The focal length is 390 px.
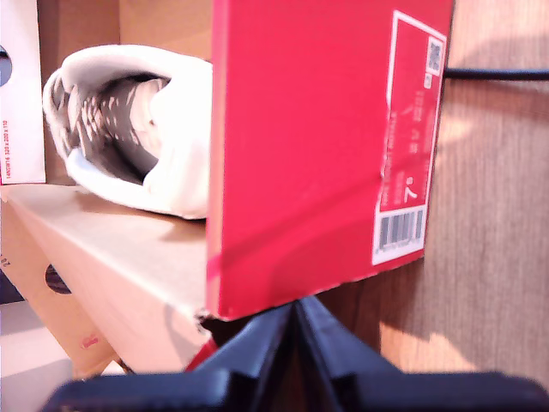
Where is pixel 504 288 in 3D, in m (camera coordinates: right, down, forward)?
(0.085, 0.029, 0.150)

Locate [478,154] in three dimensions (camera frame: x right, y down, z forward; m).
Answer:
(0.077, -0.024, 0.155)

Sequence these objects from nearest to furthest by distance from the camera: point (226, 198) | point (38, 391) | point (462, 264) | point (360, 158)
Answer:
1. point (226, 198)
2. point (360, 158)
3. point (462, 264)
4. point (38, 391)

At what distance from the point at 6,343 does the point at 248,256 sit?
0.56 metres

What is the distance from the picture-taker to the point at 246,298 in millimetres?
98

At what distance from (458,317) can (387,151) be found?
81mm

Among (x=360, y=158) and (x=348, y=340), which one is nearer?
(x=348, y=340)

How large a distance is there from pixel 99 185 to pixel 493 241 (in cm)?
18.0

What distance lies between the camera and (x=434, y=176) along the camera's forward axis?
168mm

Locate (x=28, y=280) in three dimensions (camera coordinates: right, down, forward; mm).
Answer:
(-233, 60, 355)

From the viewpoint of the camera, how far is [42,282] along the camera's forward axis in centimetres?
36.2

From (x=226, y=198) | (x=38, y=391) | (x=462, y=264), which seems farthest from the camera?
(x=38, y=391)

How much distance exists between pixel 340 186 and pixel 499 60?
0.09m

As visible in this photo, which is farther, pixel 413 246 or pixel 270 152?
pixel 413 246

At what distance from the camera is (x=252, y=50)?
0.09m

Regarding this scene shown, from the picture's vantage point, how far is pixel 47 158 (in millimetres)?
354

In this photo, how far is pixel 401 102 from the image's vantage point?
135 millimetres

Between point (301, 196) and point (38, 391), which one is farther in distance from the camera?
point (38, 391)

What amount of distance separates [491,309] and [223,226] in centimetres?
12.0

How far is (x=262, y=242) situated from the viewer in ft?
0.33

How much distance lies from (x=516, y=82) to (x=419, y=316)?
103 mm

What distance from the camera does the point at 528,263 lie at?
0.14 meters

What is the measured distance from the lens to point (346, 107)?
0.11 m
